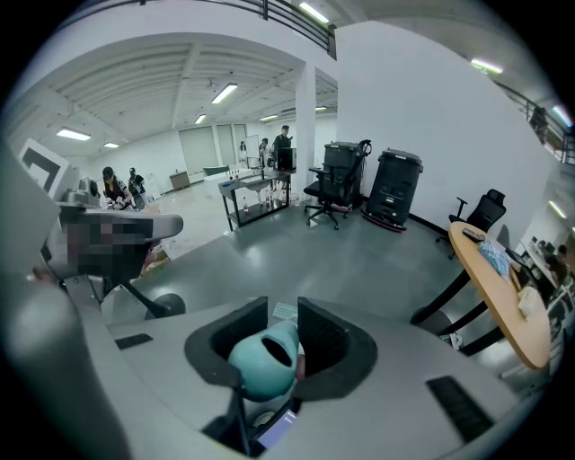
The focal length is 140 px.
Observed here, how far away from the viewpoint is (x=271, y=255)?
1396mm

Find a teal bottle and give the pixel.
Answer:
(263, 360)

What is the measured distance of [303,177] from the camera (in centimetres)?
230.5

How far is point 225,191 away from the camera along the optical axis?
1.653 metres

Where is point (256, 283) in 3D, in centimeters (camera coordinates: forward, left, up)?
(112.6, 27.5, -46.8)

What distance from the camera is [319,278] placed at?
3.783ft

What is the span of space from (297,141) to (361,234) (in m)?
1.798

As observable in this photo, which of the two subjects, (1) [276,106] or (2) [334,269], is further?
(1) [276,106]

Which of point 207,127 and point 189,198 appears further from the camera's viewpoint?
point 207,127

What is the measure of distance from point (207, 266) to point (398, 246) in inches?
87.60

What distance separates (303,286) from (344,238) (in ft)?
2.742

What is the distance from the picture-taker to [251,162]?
4765 mm

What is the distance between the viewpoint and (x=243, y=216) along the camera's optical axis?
6.417 feet

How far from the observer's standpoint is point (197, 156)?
4.394 meters

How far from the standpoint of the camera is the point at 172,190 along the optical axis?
14.045 feet

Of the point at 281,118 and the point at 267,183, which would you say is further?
the point at 281,118

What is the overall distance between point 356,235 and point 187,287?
1.961 meters

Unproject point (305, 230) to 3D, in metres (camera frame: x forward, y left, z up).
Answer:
(1.748, -0.233, -0.006)
